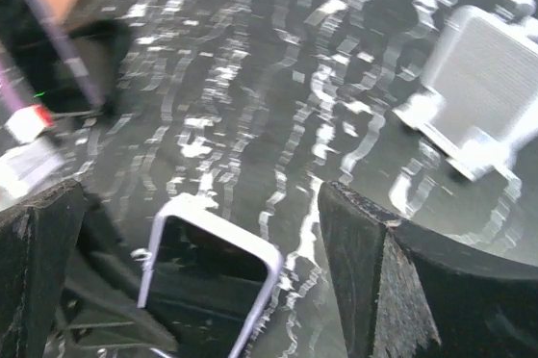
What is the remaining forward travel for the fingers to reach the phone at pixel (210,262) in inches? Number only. 0.8
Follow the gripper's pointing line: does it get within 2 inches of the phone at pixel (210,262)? no
